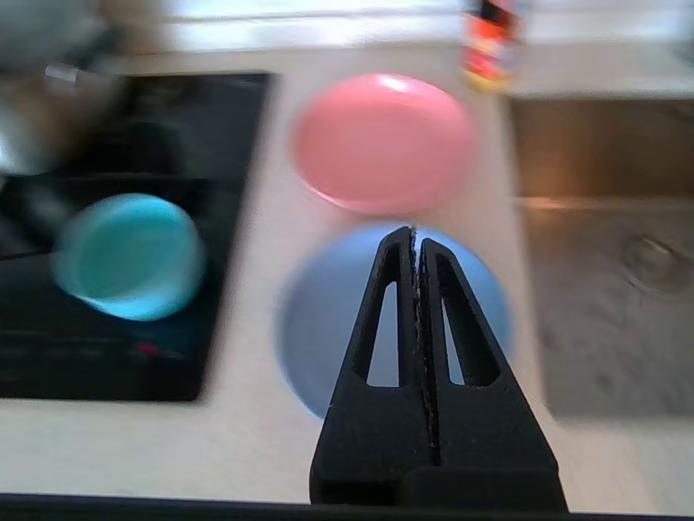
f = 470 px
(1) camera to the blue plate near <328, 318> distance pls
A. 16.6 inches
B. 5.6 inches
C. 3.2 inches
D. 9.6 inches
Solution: A
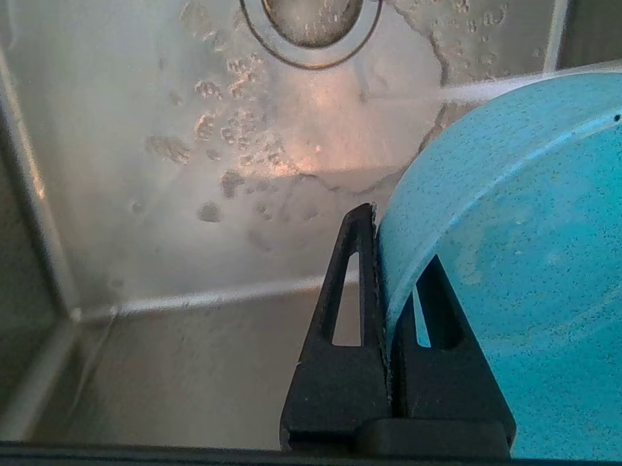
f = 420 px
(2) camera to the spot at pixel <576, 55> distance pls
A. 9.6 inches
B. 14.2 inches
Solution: B
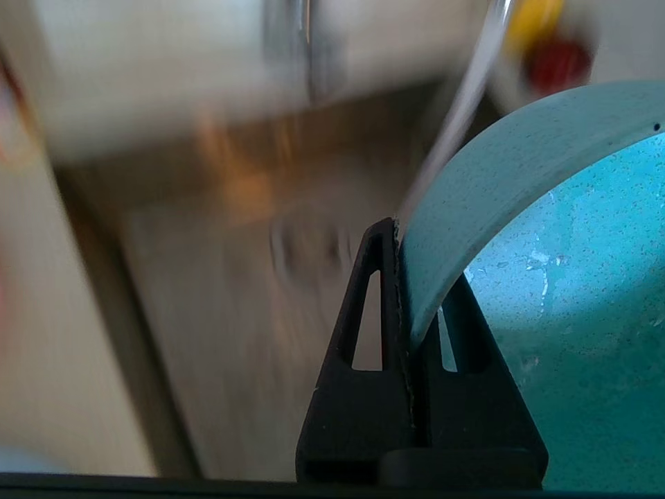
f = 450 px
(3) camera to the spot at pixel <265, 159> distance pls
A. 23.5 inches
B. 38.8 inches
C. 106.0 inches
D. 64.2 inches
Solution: A
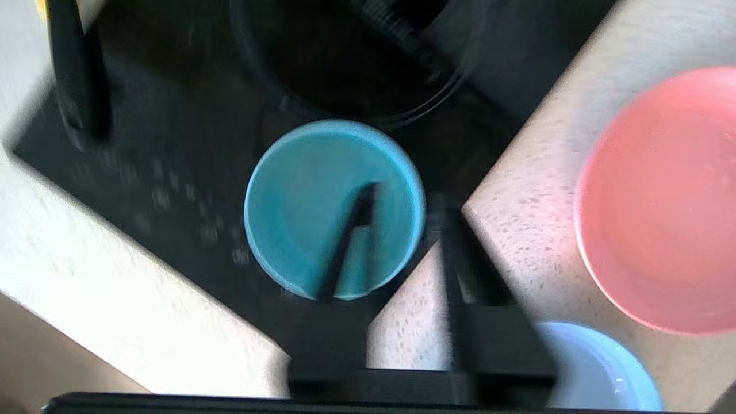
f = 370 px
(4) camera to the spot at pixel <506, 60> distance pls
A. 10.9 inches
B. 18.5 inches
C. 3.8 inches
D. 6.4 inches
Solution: A
